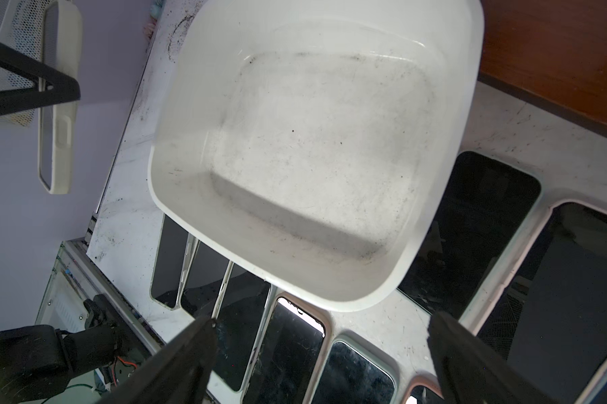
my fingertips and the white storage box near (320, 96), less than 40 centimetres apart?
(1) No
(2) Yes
(2) Yes
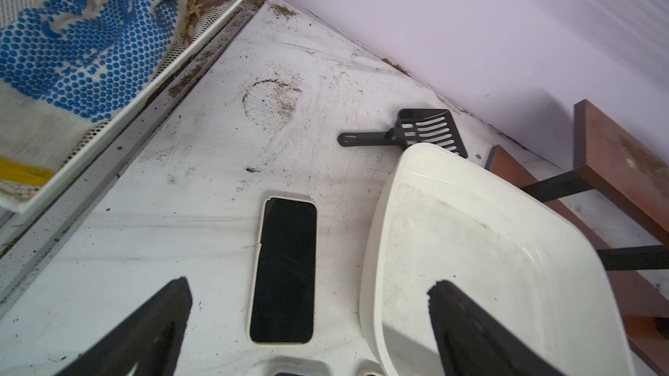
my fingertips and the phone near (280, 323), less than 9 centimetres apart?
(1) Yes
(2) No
(2) No
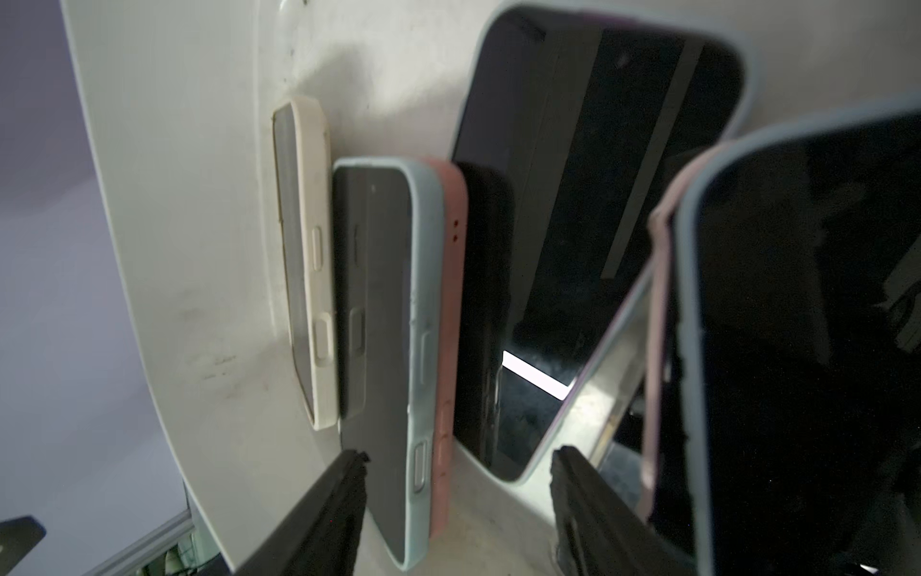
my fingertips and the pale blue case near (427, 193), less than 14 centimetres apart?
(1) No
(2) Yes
(2) Yes
